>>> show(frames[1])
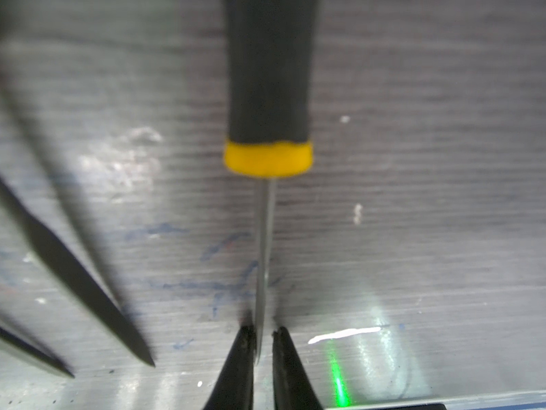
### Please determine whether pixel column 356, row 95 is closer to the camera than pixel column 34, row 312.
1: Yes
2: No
1

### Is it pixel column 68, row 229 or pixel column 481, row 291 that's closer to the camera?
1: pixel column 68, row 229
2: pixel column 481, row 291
1

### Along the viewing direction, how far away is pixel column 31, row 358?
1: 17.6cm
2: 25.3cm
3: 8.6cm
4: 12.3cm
3

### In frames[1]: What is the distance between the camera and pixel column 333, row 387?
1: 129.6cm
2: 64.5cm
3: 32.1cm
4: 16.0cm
4

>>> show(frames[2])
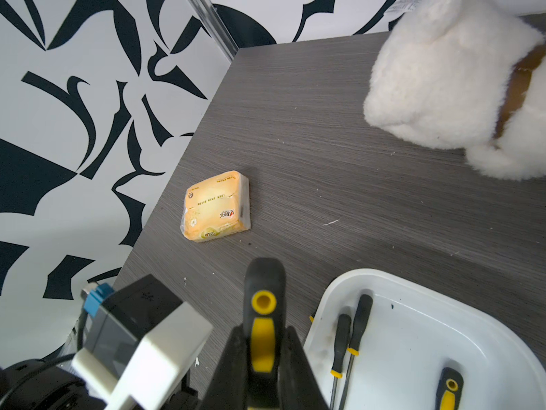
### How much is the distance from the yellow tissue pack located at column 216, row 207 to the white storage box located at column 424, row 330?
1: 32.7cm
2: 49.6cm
1

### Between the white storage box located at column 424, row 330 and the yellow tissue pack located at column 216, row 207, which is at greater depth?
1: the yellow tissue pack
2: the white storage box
1

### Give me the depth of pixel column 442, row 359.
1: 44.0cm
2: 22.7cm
2

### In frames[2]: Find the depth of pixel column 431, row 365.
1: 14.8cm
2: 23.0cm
2

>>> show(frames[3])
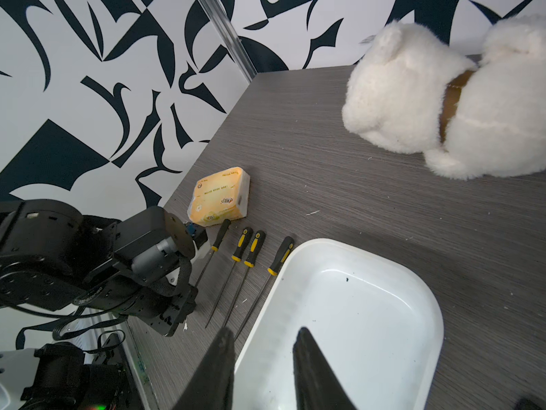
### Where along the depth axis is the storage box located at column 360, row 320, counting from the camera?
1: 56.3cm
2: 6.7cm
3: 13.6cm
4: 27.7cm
4

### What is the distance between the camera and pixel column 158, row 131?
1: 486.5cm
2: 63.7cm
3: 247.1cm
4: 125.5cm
2

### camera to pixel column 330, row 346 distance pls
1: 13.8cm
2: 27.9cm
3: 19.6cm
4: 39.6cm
2

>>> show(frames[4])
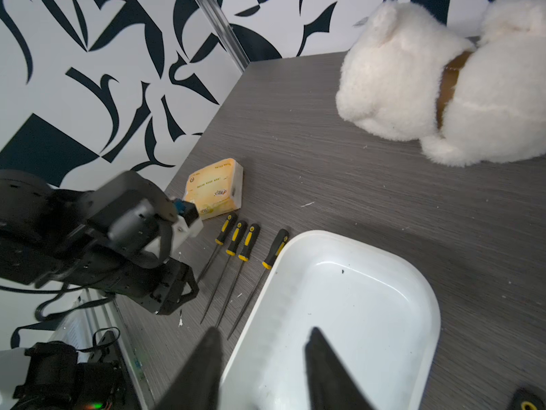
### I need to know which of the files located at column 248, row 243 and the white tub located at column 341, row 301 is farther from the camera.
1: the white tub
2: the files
2

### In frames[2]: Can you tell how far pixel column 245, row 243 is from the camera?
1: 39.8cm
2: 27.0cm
1

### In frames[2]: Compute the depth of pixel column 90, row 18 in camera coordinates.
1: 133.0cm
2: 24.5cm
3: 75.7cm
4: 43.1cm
4

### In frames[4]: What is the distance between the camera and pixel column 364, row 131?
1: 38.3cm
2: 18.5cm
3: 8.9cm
1

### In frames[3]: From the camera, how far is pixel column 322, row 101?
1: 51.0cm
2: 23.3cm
1

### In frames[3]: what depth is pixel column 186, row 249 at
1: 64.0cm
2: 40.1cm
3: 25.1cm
3

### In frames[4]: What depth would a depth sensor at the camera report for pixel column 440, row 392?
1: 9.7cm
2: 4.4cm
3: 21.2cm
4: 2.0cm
3

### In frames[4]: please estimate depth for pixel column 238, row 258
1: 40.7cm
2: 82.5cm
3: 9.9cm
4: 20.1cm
1

